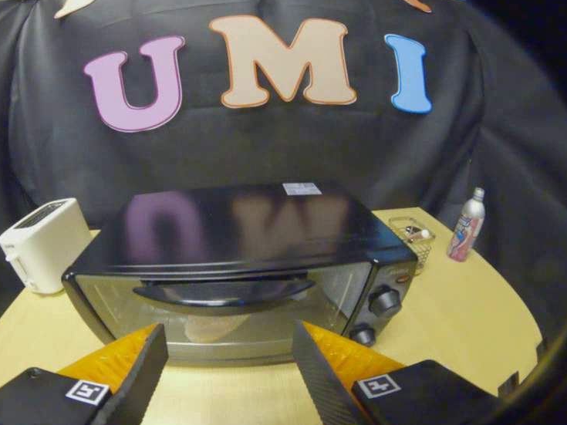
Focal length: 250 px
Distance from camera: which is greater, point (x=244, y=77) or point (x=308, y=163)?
point (x=308, y=163)
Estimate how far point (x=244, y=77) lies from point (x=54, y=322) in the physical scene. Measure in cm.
74
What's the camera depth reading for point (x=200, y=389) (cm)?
22
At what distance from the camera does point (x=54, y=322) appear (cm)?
26
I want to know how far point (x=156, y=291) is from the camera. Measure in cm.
17
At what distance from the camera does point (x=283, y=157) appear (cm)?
67
